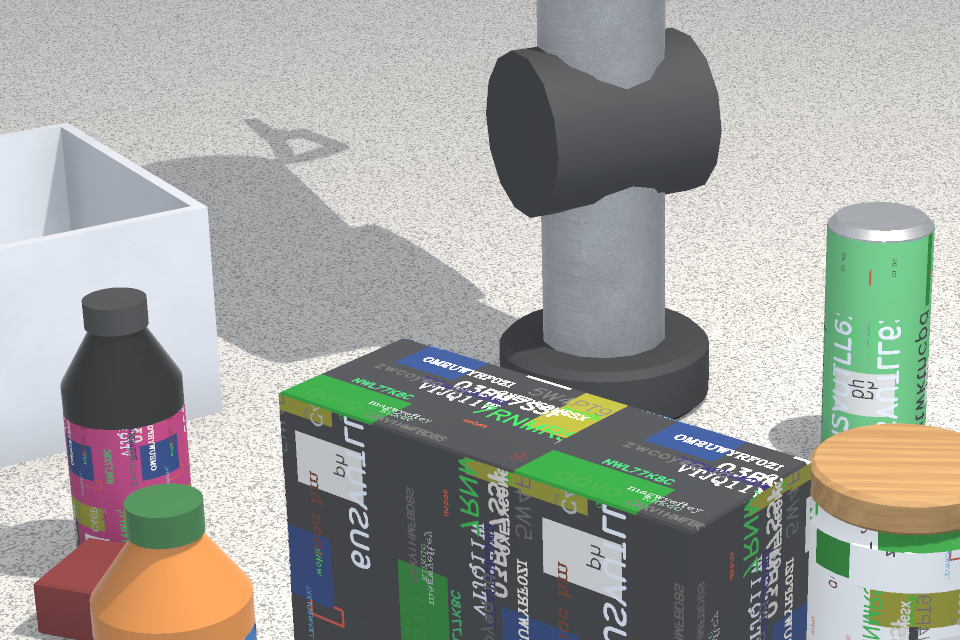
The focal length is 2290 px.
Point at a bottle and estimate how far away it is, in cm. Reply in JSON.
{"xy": [120, 414], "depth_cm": 105.4}
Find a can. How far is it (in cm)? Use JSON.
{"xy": [876, 316], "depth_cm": 113.5}
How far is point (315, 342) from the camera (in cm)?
136.7
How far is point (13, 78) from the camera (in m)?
1.954
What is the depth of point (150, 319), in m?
1.233
